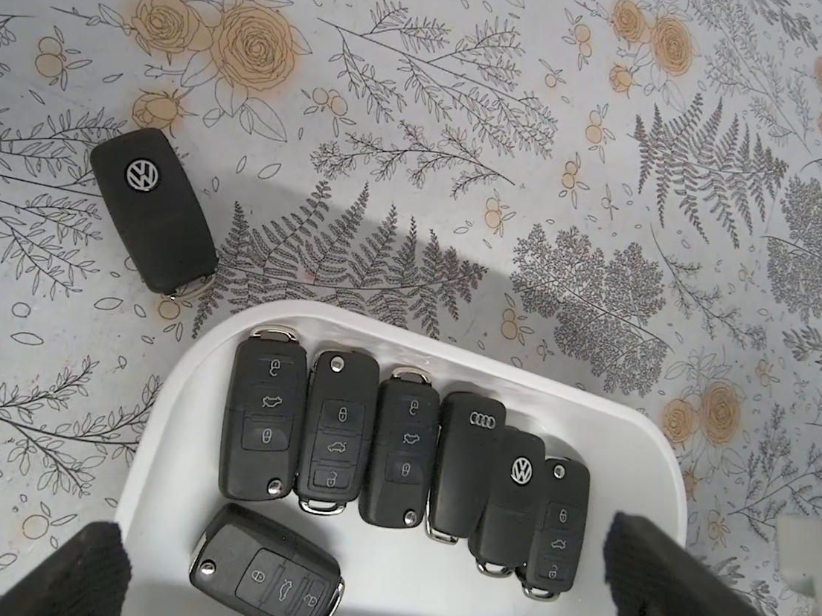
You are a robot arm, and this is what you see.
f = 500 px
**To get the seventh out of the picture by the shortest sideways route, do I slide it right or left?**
Left

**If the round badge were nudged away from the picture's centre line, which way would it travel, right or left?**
Left

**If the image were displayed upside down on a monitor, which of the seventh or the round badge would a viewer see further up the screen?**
The seventh

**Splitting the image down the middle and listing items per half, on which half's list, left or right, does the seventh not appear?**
Right

